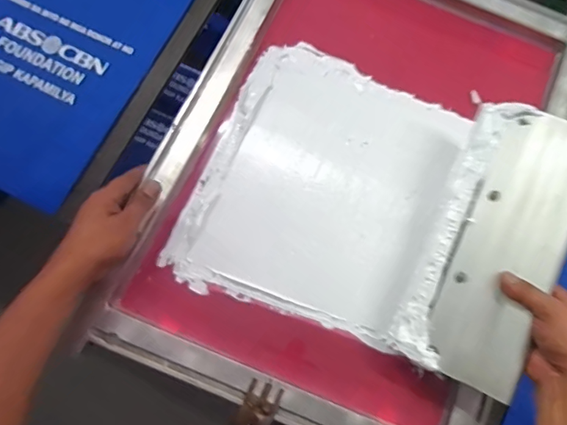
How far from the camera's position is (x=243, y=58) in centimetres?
61.0

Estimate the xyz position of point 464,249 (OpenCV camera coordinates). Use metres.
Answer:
(0.201, 0.041, 0.471)

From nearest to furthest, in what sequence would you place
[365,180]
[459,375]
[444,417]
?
[459,375] < [444,417] < [365,180]

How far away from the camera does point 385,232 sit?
1.841 feet

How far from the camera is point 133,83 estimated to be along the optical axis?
77.5 centimetres

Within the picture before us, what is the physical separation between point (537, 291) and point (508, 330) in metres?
0.048

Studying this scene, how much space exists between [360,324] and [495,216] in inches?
8.12

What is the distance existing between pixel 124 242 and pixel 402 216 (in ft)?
1.070

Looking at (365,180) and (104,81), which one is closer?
(365,180)

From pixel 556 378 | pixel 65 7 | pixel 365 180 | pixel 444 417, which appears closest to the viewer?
pixel 556 378

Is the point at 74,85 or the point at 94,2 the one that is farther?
the point at 94,2

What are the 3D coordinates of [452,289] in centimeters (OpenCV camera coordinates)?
(18.5, 8.4, 46.7)

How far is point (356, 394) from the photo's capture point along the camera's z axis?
534mm

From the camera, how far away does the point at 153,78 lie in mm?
750

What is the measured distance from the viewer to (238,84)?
24.11 inches

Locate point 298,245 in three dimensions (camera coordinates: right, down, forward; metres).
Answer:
(0.023, 0.042, 0.573)

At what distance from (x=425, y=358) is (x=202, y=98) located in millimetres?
414

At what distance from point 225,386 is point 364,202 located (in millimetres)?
271

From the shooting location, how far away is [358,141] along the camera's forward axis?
59.0cm

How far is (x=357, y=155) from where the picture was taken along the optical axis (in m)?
0.586

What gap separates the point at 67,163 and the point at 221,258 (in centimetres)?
42.0

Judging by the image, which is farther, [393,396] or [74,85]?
[74,85]

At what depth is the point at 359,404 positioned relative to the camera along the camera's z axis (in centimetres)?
52.9
